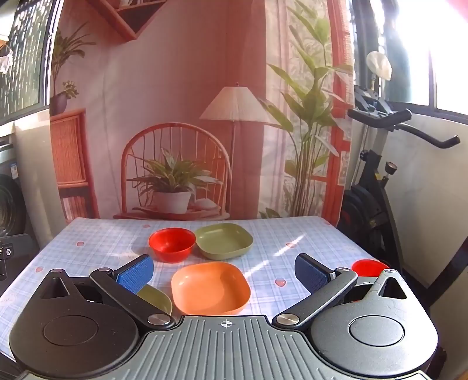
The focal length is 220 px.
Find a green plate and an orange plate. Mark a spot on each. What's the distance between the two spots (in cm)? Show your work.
Green plate: at (223, 240), depth ≈ 61.0 cm
Orange plate: at (215, 288), depth ≈ 44.0 cm
Gap across the image ≈ 7.7 cm
Depth gap = 61.0 - 44.0 = 17.0 cm
Distance = √(gap across the image² + depth gap²) = √(7.7² + 17.0²) = 18.7 cm
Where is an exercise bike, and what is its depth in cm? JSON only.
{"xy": [366, 221], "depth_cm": 81.6}
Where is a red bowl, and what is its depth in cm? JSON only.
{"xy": [171, 244], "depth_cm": 56.0}
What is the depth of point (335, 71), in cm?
67.0
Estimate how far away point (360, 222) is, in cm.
86.7
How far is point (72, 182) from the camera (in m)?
0.742
